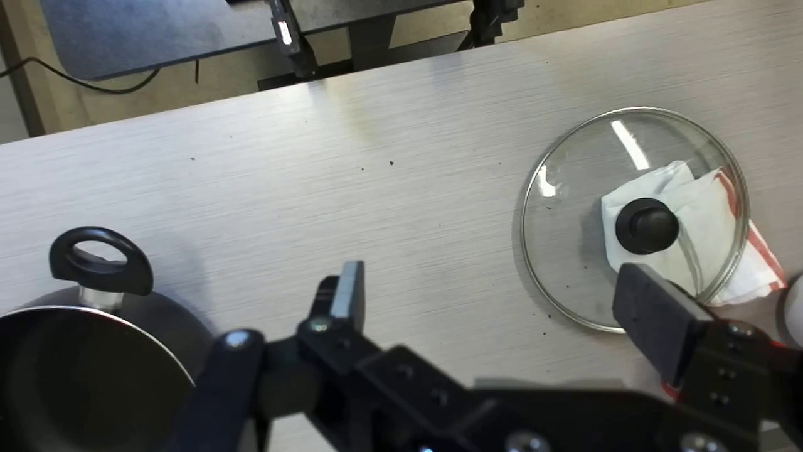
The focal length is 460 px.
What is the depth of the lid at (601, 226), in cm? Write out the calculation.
Physical size ≈ 26.3 cm
Opposite edges: (523, 253), (743, 178)
Size in the image = √((743 - 523)² + (253 - 178)²) = 232 px
Distance from the camera = focal length × physical size / size in the image = 460 × 26.3 / 232 = 52.1 cm
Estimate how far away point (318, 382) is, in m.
0.107
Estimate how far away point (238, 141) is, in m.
0.483
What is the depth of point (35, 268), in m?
0.476
